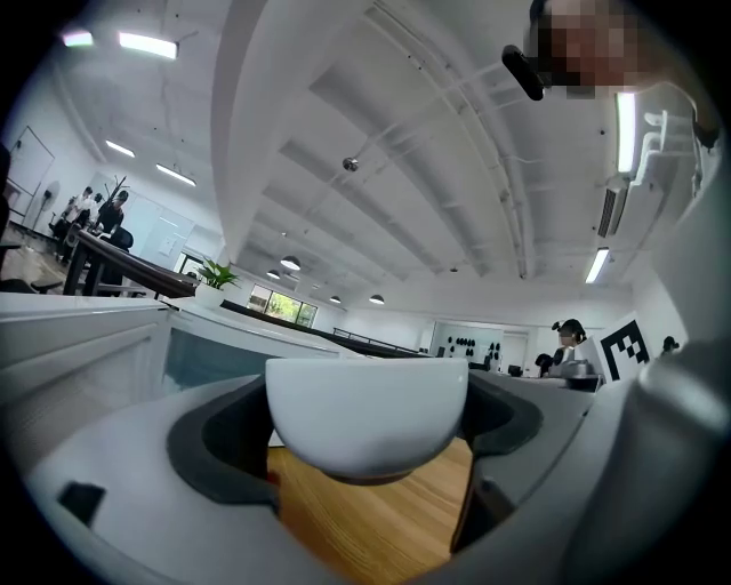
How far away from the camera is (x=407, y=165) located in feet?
7.400

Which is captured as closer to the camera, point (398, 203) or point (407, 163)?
point (407, 163)

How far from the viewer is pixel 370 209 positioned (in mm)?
3476

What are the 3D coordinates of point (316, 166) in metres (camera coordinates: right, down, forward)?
(-0.881, -2.333, 2.725)

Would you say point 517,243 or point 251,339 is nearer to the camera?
point 251,339

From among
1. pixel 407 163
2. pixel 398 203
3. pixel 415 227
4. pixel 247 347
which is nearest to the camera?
pixel 247 347

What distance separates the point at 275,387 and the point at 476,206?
3.562 m

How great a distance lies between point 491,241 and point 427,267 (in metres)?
1.959

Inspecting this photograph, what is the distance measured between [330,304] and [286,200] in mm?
3852

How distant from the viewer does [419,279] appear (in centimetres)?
562.7

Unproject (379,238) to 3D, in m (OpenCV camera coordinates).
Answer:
(0.389, -1.410, 4.369)

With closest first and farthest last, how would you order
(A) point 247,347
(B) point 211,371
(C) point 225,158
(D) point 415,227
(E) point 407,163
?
1. (A) point 247,347
2. (B) point 211,371
3. (C) point 225,158
4. (E) point 407,163
5. (D) point 415,227

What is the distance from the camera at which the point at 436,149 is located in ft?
6.183

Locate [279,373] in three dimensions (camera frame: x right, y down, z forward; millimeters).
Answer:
(-35, 33, 63)

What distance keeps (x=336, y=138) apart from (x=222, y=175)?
1.720m

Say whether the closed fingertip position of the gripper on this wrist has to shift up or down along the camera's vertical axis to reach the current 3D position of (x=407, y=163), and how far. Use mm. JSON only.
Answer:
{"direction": "up", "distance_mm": 2017}

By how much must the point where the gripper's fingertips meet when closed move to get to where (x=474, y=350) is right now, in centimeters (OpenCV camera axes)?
(401.7, 206.9, 546.0)

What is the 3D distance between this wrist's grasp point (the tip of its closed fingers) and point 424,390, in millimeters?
54

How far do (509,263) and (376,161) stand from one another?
382.5cm

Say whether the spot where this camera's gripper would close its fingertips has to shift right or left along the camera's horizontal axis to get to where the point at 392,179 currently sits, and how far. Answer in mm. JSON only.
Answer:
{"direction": "right", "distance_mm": 463}

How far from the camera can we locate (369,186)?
9.624ft

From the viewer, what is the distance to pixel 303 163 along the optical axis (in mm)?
2587

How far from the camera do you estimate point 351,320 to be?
625.7cm

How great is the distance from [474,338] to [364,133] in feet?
22.250

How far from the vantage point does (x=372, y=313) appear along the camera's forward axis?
244.24 inches

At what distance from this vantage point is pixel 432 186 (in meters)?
2.547
